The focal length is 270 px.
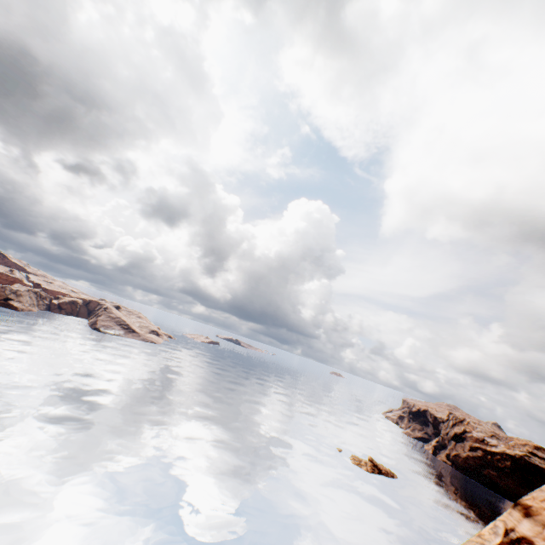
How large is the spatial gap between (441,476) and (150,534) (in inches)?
3089

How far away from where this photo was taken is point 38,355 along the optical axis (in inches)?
2520

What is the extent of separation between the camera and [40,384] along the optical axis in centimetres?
4972

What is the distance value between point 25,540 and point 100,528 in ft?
18.4

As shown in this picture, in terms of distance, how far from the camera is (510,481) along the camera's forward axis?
6919 cm

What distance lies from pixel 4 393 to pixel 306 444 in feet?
189

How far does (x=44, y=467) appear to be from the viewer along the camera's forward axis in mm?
30281

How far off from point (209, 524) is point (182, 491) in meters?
5.70

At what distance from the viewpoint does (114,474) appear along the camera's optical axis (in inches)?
1288

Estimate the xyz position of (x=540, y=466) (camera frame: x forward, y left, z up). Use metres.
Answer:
(64.19, -63.08, -45.63)

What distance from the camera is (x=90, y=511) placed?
26.6 metres

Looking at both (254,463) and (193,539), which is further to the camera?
(254,463)

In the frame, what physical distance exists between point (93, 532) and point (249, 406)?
5655cm

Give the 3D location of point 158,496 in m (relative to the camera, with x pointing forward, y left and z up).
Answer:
(31.50, 13.14, -25.94)

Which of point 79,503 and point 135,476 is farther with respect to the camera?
point 135,476

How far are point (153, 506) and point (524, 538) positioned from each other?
44.4 metres

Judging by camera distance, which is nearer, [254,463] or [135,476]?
[135,476]

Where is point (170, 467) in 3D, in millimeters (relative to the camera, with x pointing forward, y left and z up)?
(37625, 14051, -26984)

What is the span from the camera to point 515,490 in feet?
225

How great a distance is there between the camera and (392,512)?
149ft

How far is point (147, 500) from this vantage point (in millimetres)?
30406

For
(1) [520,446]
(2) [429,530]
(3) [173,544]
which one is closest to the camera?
(3) [173,544]

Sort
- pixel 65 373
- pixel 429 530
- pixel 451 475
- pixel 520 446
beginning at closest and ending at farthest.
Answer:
pixel 429 530 → pixel 65 373 → pixel 520 446 → pixel 451 475
